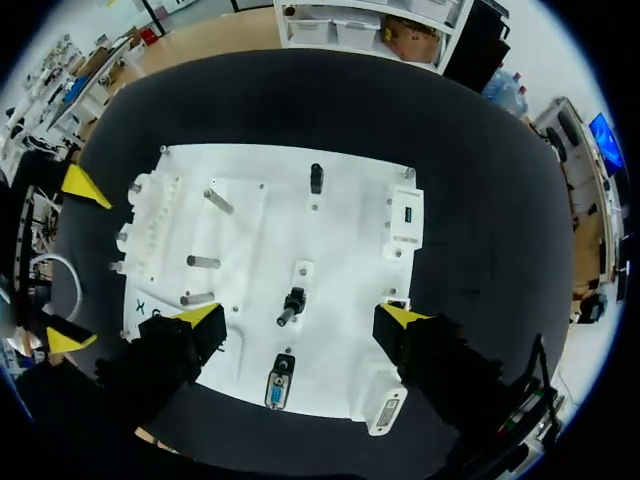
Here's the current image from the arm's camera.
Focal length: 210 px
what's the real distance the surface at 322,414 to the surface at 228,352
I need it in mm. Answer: roughly 105 millimetres
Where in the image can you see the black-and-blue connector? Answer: 278,380
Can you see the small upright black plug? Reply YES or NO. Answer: YES
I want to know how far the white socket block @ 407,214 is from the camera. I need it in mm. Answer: roughly 153 millimetres
